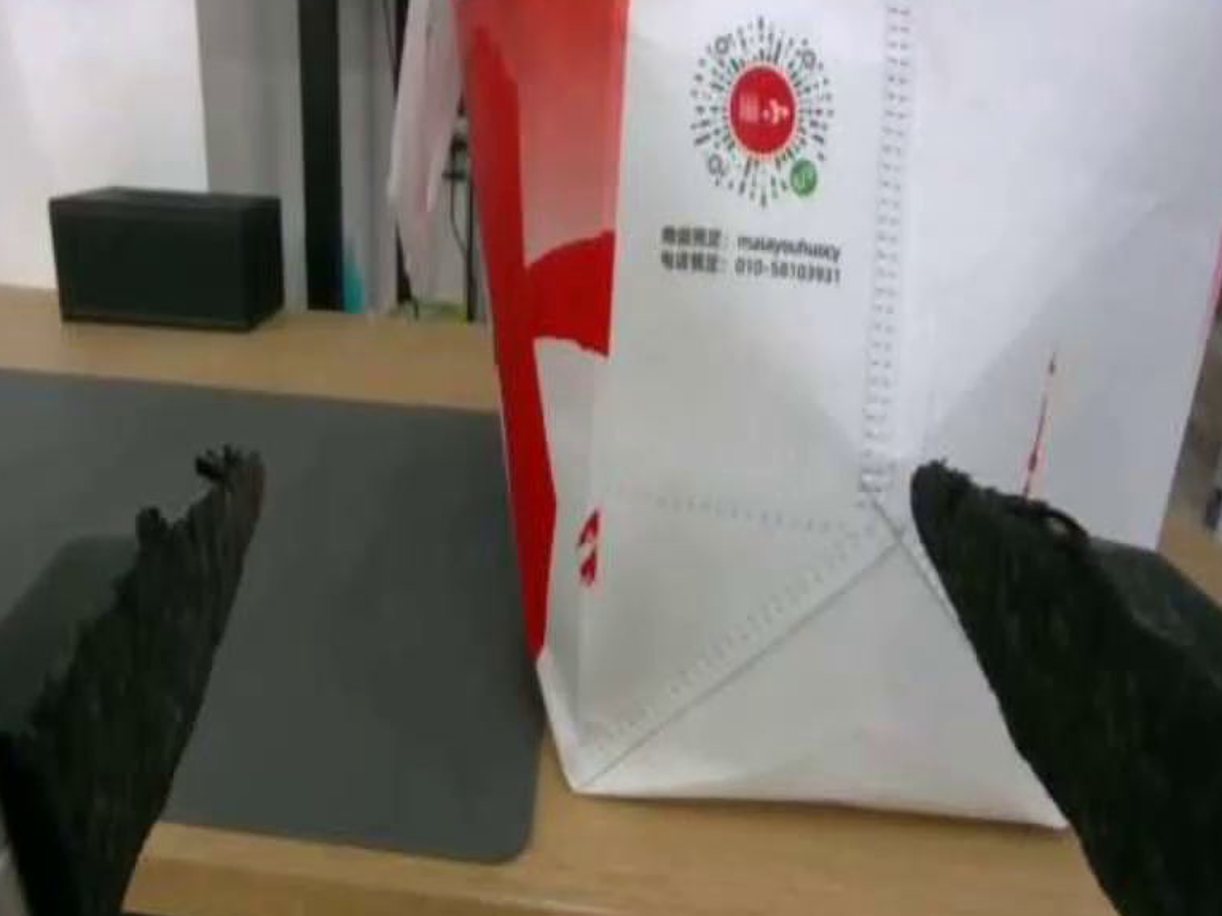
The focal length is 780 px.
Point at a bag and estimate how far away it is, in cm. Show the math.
Pixel: (773, 383)
Edges: (518, 367), (1198, 367)
Size in the image = 1198 - 518 = 680 px
Physical size: about 22.9 cm
Distance from the camera = focal length * physical size / size in the image = 780 * 22.9 / 680 = 26.3 cm
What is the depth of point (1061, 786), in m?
0.09
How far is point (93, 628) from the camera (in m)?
0.08
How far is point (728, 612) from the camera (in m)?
0.28
